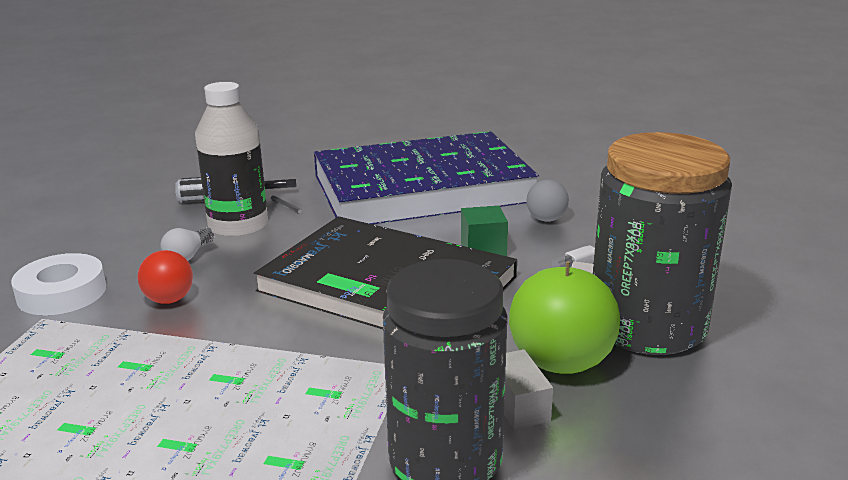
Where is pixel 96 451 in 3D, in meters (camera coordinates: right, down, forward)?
(-0.204, 0.132, 0.539)

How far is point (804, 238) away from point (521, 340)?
35.1 cm

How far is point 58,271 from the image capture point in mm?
724

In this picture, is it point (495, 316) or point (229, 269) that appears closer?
point (495, 316)

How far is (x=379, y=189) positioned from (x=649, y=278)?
1.040 feet

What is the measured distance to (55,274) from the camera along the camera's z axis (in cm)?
72.4

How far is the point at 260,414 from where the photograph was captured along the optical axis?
56.9cm

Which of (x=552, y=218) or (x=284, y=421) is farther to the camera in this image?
(x=552, y=218)

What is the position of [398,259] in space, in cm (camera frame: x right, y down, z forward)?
(-2.1, 1.6, 72.4)

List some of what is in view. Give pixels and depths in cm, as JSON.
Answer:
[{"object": "book", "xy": [422, 177], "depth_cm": 85.4}, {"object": "block", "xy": [526, 392], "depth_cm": 54.3}]

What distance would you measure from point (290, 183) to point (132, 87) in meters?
0.484

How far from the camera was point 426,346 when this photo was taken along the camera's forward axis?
452 mm

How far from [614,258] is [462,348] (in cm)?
19.5

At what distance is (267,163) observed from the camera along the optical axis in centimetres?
97.0

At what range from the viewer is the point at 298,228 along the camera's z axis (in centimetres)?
82.0

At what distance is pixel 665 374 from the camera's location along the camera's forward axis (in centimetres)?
60.3

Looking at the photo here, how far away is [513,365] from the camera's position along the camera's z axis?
1.867 feet
